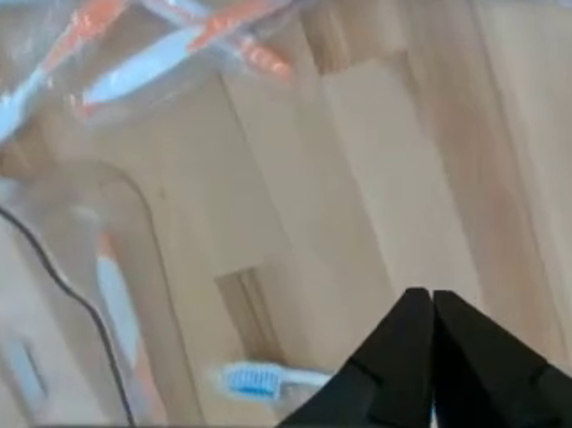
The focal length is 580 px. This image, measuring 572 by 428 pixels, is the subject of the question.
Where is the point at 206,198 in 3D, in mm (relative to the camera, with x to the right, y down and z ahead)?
(-38, -7, 297)

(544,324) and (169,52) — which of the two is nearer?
(169,52)

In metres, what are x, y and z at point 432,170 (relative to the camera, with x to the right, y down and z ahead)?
(0.073, -0.021, 0.278)

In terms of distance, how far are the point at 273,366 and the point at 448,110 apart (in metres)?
0.16

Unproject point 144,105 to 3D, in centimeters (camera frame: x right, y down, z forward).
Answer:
(-6.6, -5.2, 28.9)

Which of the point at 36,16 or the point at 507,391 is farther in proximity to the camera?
the point at 36,16

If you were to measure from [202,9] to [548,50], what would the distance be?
0.528 feet

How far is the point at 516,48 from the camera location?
0.842ft

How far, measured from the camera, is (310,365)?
31.6 cm

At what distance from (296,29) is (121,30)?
0.266ft

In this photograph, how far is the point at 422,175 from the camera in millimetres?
280

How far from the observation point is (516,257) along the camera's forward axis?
0.931ft

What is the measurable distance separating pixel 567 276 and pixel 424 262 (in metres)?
0.08

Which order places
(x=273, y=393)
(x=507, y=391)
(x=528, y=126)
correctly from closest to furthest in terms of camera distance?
(x=507, y=391) → (x=528, y=126) → (x=273, y=393)

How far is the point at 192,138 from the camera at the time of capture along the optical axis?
0.951ft

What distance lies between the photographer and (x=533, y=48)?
0.838 feet

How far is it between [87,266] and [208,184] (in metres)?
0.08

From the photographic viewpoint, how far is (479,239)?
11.19 inches

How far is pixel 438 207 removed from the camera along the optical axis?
0.28 m

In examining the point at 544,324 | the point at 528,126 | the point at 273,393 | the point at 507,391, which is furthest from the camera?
the point at 273,393

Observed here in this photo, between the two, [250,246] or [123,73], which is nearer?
[123,73]

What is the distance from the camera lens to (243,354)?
31.9 centimetres

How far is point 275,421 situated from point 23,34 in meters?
0.23
